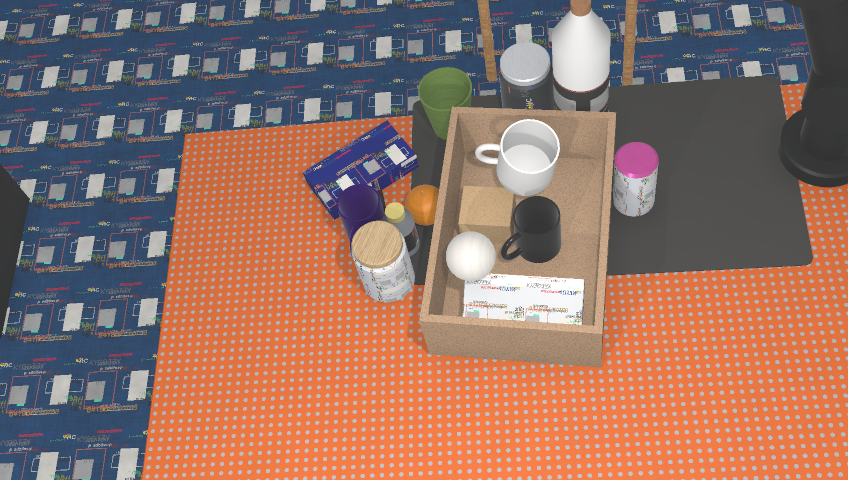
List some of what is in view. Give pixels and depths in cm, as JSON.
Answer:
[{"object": "jar", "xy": [526, 77], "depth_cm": 171.8}]

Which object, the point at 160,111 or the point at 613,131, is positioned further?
the point at 160,111

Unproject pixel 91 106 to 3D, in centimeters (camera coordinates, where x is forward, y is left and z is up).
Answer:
(322.9, 99.1, 39.8)

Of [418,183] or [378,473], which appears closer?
[378,473]

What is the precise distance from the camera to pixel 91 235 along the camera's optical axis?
3.00m

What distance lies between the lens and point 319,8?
3305 millimetres

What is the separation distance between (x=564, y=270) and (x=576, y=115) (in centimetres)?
24.4

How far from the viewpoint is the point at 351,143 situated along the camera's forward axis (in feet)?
6.00

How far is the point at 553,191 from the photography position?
177.2cm

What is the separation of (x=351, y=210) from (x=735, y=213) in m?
0.61

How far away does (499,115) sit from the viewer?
1722 mm

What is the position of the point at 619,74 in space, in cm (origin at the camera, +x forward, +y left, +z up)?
(303.8, -54.8, 46.4)

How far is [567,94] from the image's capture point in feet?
5.56

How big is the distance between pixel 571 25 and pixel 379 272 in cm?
46.1

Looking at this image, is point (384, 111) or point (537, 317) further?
point (384, 111)

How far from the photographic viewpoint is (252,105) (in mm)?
3152

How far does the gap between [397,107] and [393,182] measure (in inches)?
50.76

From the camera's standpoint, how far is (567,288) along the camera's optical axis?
1.61 meters
